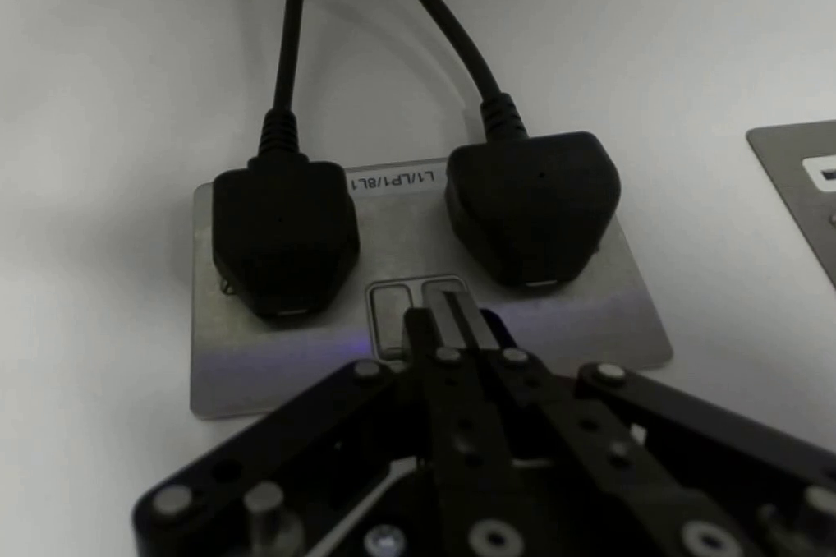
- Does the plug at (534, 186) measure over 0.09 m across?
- No.
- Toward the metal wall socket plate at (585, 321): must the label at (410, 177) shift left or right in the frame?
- Right.
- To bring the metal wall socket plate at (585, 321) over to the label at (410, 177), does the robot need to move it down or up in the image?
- Up.
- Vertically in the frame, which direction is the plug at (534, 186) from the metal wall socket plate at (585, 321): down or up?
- Up.
